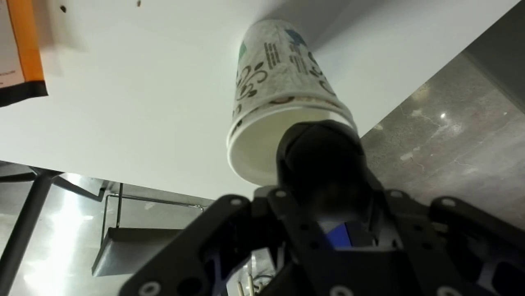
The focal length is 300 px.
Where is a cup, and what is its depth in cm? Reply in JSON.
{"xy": [285, 95], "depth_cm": 17.4}
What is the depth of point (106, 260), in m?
1.295
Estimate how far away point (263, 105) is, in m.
0.175
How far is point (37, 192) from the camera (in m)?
1.436
